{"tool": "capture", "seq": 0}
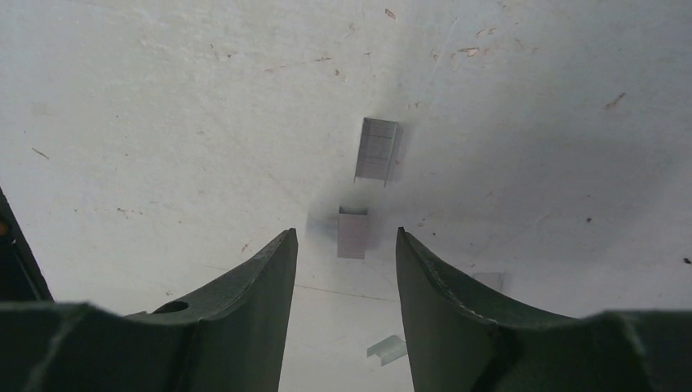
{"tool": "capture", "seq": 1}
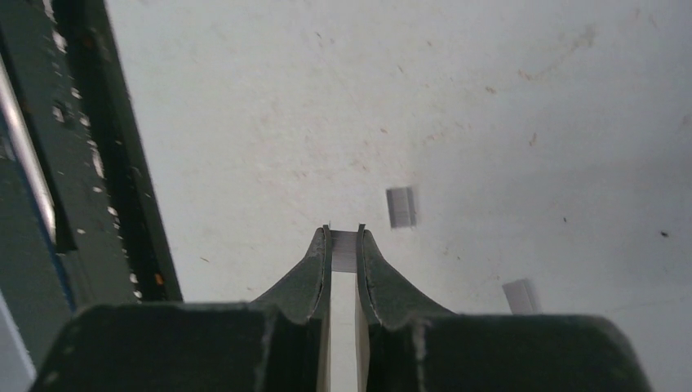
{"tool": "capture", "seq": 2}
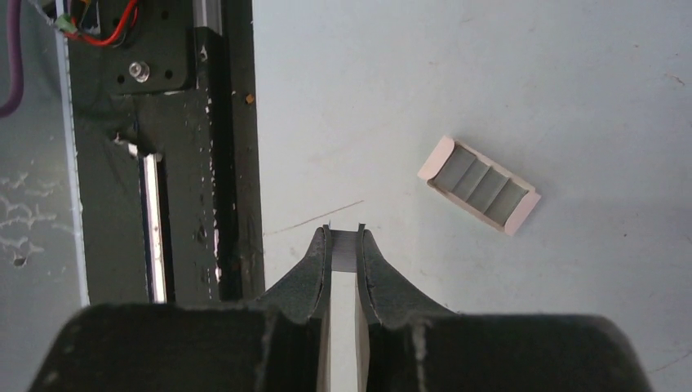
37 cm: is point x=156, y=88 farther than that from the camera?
no
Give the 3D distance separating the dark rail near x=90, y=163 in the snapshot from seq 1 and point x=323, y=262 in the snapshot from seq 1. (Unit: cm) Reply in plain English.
About 22.2 cm, straight-line.
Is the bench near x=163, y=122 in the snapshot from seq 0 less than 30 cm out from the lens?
yes
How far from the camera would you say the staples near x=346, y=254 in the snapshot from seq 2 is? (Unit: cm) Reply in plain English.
Depth: 11.2 cm.
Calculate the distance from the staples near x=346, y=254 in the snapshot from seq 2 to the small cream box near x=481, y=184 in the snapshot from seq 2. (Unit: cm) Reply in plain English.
Estimated: 13.2 cm.
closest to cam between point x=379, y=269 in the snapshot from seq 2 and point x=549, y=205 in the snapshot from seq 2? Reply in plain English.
I'd say point x=379, y=269 in the snapshot from seq 2.
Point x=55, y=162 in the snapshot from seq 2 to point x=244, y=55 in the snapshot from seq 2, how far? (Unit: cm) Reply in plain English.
roughly 18.1 cm
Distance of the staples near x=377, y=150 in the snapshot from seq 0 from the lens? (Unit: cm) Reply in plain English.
Approximately 13.8 cm.
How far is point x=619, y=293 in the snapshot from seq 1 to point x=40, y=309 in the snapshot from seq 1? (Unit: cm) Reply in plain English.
Somewhere around 42.2 cm.
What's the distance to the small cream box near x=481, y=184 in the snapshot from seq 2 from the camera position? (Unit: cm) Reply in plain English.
The small cream box near x=481, y=184 in the snapshot from seq 2 sits about 21.4 cm away.
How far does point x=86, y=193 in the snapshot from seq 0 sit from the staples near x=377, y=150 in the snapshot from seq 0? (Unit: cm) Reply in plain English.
13.5 cm or so.
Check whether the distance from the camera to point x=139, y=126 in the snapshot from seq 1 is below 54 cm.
yes
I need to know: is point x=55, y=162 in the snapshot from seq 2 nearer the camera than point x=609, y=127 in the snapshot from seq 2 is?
no
